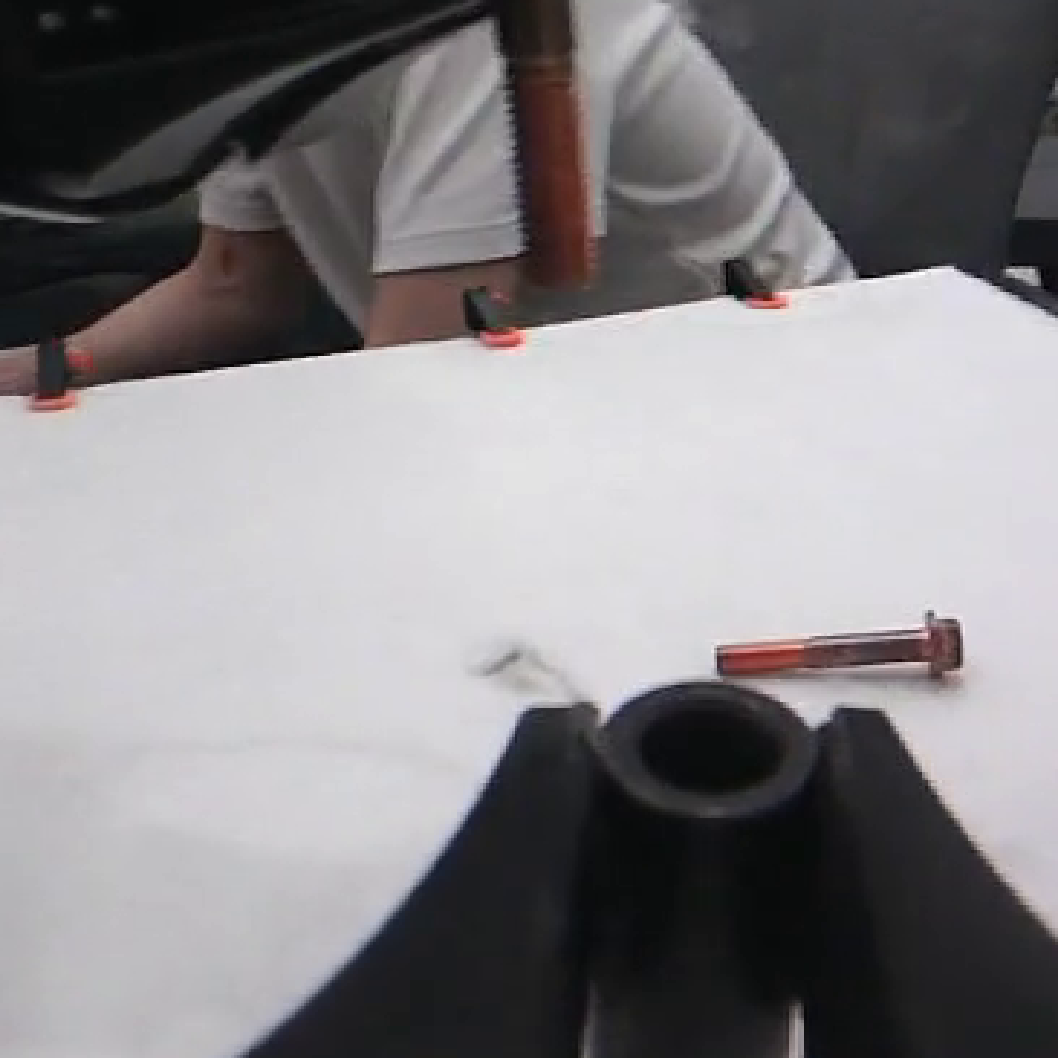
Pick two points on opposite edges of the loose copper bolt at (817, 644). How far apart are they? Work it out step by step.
Actual size ≈ 7.2 cm
Edges: (718, 644), (961, 644)
Size in pixels = 961 − 718 = 243 px
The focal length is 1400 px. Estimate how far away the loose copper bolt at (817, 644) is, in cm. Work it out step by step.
Depth = focal length × actual size / size in pixels = 1400 × 7.2 / 243 = 41.5 cm
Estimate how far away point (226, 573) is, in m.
0.46
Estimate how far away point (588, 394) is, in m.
0.62
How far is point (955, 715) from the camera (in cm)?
40.3
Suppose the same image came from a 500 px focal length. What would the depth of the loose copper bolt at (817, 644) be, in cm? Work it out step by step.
Depth = focal length × actual size / size in pixels = 500 × 7.2 / 243 = 14.8 cm
